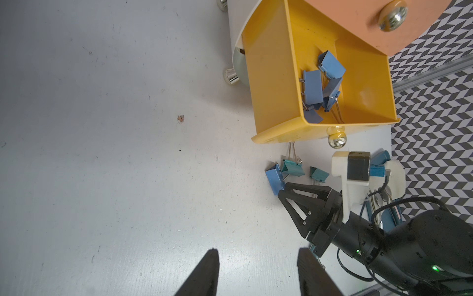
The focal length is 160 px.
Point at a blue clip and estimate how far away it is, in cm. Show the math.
Location: (330, 66)
Opposite edges: (320, 54), (340, 77)
Size in the image = √((340 − 320)² + (77 − 54)²) = 30 px
Actual size ≈ 4.9 cm
Distance = focal length × actual size ÷ size in the image = 160 × 4.9 ÷ 30 = 26.1 cm
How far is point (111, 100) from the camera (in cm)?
20.8
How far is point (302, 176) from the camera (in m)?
0.383
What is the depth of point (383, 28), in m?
0.169
